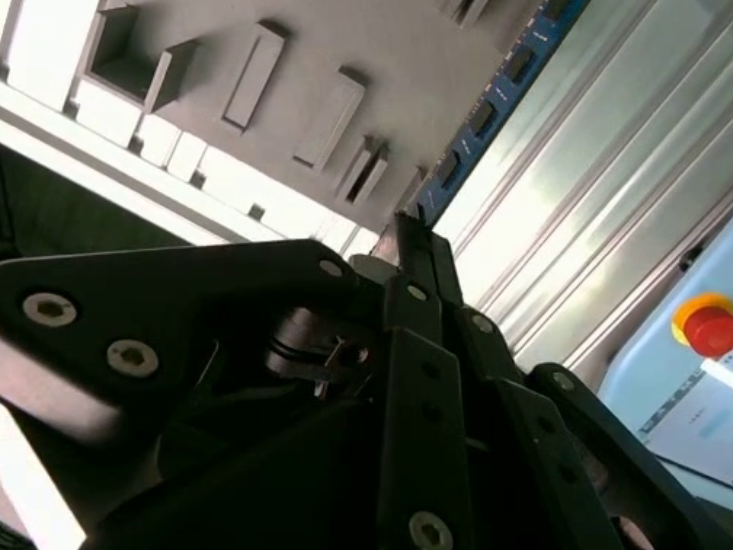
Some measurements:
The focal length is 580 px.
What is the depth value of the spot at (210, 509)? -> It's about 6.1 centimeters away.
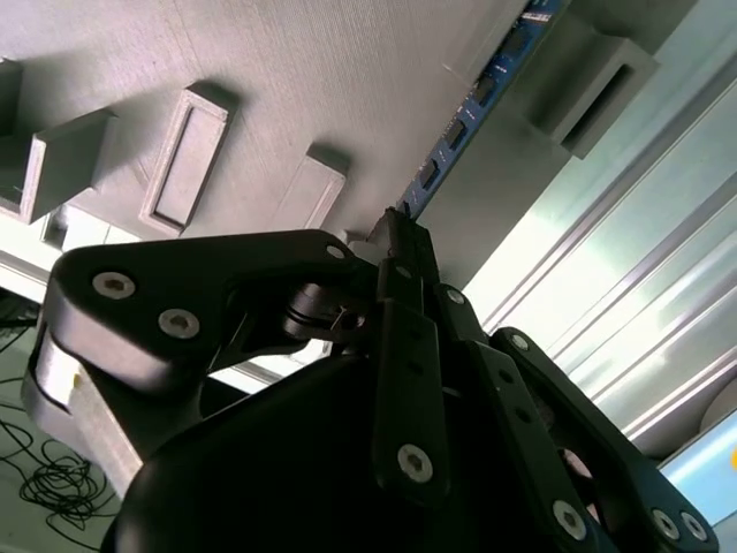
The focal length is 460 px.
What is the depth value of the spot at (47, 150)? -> It's about 14.0 centimeters away.
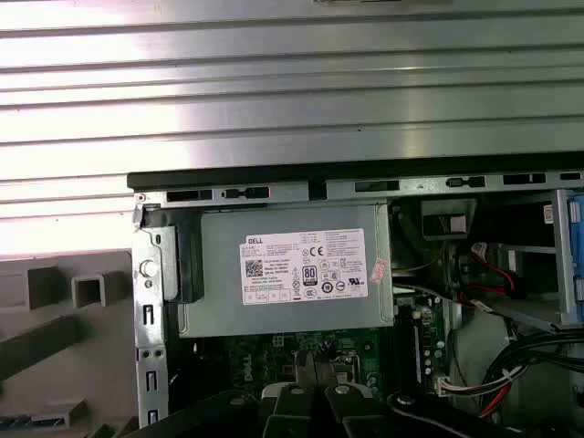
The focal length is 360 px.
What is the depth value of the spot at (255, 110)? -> It's about 38.3 centimeters away.
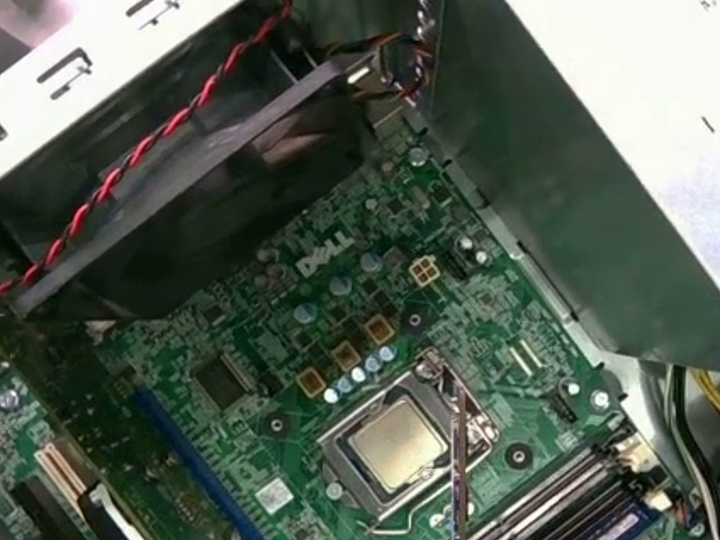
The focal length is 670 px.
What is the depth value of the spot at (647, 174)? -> It's about 14.8 centimeters away.
